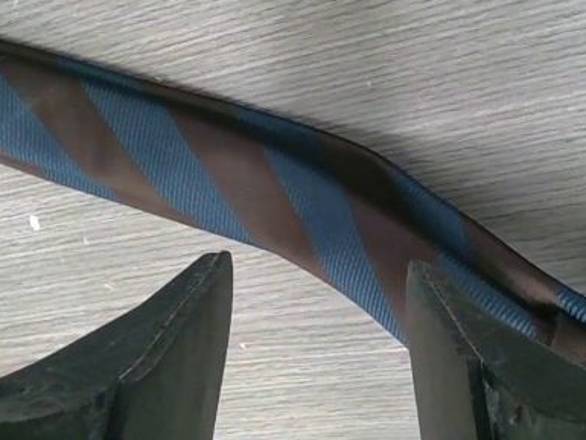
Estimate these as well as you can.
- closer to camera (pixel 239,250 vs pixel 282,46): pixel 282,46
- pixel 439,86 depth (from camera) (cm): 20.1
- measured depth of pixel 407,142 (cm): 21.2
- more distant of pixel 145,276 / pixel 535,378: pixel 145,276
